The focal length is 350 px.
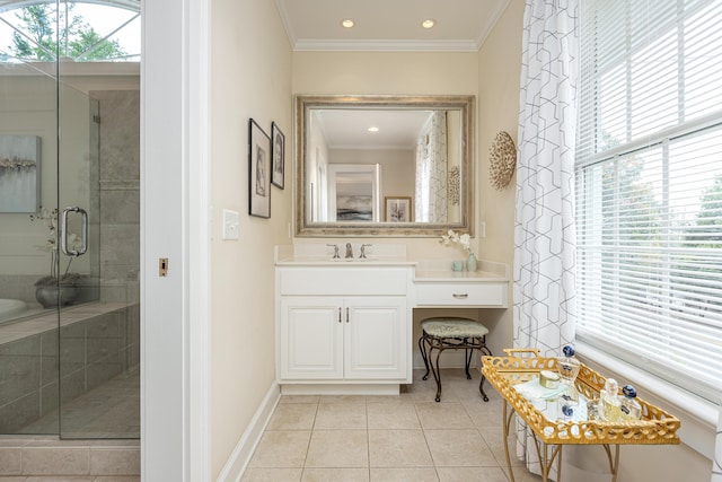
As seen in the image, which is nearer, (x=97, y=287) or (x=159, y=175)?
(x=159, y=175)

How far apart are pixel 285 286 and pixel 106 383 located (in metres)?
1.19

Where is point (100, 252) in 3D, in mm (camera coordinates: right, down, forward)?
(-1695, 74, 2277)

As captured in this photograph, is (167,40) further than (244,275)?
No

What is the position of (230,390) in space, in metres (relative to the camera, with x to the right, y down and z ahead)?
(-0.59, 0.67, 1.57)

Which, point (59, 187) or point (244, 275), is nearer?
point (244, 275)

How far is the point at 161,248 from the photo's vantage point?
1176mm

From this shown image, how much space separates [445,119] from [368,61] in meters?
0.81

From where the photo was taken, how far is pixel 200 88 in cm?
123

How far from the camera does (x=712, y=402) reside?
3.30ft

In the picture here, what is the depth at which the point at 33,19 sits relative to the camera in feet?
7.32

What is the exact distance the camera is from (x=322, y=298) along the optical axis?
2441 millimetres

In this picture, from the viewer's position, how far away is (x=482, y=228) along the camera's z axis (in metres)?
2.89

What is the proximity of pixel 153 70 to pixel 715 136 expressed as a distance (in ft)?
5.80

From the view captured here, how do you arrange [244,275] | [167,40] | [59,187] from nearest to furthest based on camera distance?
[167,40], [244,275], [59,187]

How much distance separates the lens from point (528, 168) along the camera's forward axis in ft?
5.61

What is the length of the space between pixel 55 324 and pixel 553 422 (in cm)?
258

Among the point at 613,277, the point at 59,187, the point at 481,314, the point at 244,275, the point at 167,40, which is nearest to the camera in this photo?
the point at 167,40

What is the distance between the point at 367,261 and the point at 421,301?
48 cm

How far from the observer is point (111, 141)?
2299mm

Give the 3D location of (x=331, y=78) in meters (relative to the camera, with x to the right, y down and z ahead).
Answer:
(-0.25, -1.38, 2.96)

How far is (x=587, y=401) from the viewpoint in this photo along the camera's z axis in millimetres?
1174

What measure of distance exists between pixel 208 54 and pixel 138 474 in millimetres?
1909
